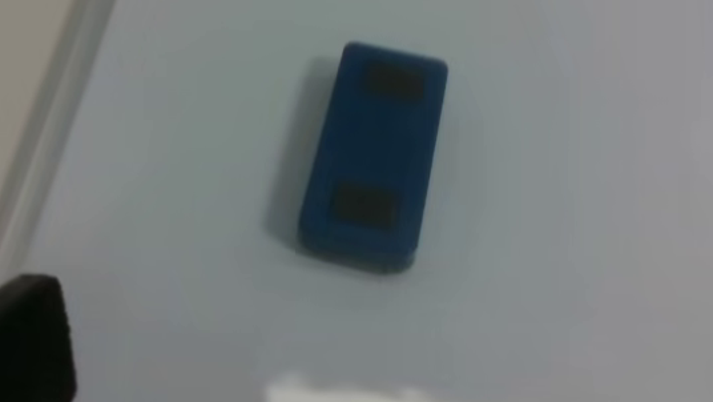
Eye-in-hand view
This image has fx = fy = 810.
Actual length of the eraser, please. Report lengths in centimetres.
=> 11.0
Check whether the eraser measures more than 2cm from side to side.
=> Yes.
